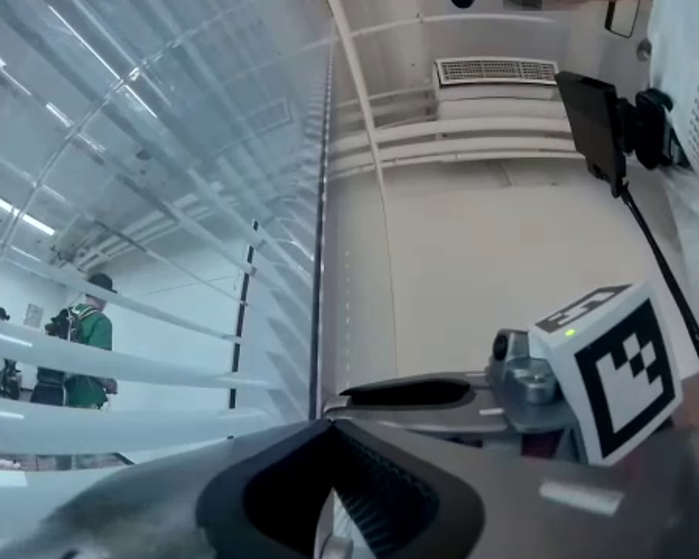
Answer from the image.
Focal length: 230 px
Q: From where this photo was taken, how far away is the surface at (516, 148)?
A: 1.444m
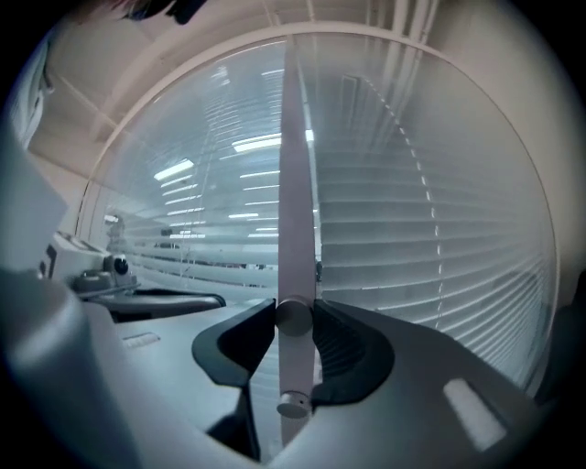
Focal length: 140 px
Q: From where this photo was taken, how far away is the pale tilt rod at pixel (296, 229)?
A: 0.127m
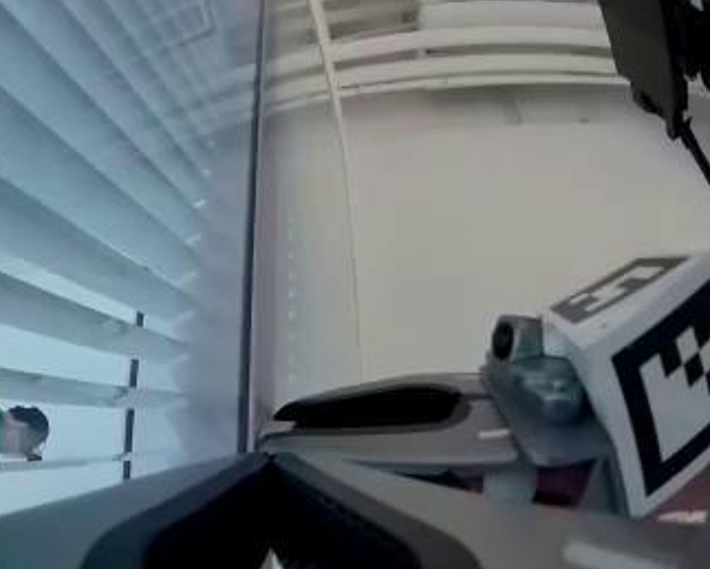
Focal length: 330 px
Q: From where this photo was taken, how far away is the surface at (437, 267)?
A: 1.537m
